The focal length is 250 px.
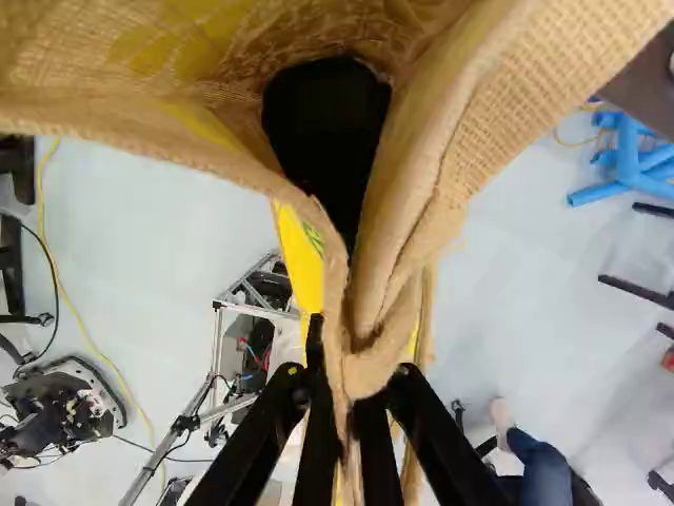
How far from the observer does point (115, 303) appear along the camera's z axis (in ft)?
4.238

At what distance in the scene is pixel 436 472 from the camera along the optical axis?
94 millimetres

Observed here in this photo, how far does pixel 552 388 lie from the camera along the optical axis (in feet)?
4.644

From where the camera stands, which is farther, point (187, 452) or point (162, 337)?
point (187, 452)

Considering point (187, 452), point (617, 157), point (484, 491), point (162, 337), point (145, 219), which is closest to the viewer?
point (484, 491)

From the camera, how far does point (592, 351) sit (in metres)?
1.339

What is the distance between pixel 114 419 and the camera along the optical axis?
56.76 inches

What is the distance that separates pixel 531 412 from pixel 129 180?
7.997 feet

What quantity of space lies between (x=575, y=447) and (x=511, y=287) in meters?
1.287

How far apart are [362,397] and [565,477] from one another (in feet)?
4.409

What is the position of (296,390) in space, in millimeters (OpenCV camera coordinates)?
(-24, 61, 121)

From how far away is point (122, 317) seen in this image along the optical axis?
131.9 cm

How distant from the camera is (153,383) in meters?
1.456

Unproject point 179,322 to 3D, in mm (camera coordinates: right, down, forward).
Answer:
(-878, 308, 1320)

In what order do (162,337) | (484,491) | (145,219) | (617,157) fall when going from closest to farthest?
(484,491) < (617,157) < (145,219) < (162,337)

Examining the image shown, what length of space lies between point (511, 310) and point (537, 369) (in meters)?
0.425

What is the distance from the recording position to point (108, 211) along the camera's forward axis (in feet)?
3.751

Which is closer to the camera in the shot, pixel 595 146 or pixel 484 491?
pixel 484 491

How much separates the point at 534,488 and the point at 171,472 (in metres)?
2.182

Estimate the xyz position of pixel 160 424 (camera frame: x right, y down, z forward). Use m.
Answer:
(-1.173, 1.015, 1.567)

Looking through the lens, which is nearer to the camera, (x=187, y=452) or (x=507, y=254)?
(x=507, y=254)

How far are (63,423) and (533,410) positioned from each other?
265.2cm

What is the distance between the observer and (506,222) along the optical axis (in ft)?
3.731
